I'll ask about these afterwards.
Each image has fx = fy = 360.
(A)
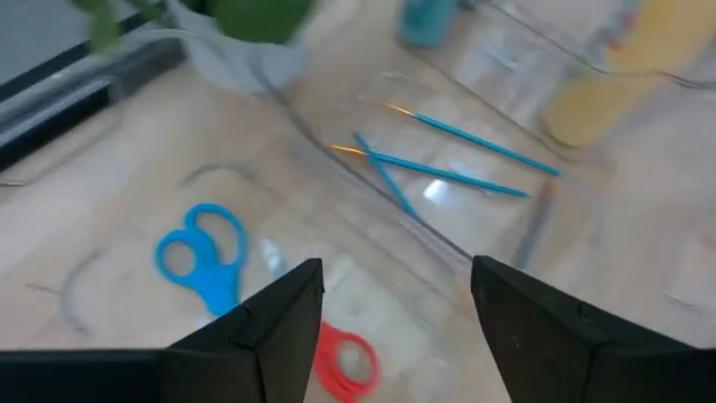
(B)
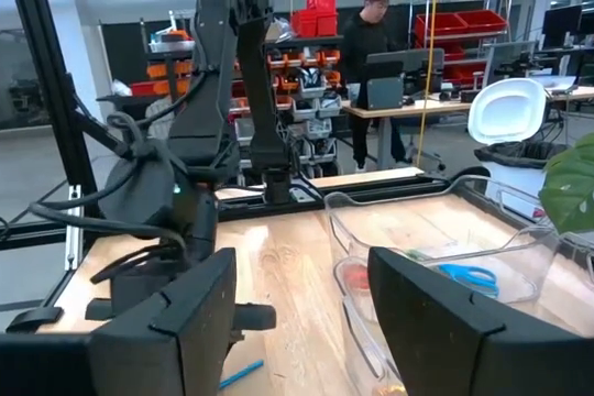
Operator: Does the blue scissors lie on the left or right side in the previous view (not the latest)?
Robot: left
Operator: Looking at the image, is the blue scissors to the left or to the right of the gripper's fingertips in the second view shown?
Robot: right
